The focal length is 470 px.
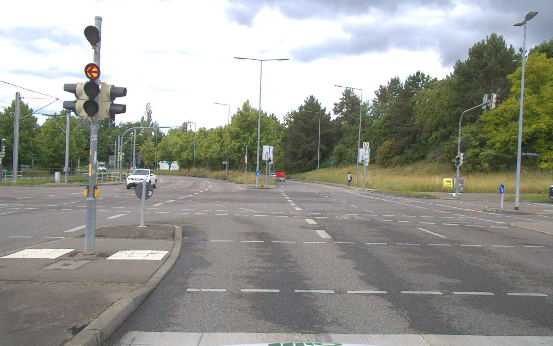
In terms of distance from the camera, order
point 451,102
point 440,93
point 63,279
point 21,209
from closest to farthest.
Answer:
point 63,279 < point 21,209 < point 451,102 < point 440,93

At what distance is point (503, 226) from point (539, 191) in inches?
1071

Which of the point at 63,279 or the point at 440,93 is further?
the point at 440,93

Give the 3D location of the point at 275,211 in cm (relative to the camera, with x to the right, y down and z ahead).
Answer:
(-21, 152, 1804)

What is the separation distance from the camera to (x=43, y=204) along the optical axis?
19.8 m

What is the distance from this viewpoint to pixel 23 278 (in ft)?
20.5

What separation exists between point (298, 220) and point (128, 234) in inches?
233

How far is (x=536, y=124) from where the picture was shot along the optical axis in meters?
45.0

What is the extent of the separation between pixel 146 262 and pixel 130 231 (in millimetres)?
3364

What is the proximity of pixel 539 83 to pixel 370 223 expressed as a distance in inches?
1714

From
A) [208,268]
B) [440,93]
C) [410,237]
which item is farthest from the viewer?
[440,93]

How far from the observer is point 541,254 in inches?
361

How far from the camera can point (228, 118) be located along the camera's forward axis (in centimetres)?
7252

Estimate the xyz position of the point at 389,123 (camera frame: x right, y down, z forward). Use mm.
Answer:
(17087, -6998, 73078)

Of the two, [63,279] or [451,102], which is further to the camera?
[451,102]

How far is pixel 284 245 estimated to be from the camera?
9.63 m

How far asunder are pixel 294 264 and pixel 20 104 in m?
73.4

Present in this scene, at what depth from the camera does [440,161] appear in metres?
63.3

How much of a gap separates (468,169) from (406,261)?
48.2 meters

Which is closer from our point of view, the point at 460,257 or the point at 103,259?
the point at 103,259

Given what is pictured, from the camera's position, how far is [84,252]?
8305 millimetres

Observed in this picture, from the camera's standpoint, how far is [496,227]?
13814 mm

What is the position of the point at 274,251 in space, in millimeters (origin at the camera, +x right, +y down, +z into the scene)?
(-135, 1492, 8929)
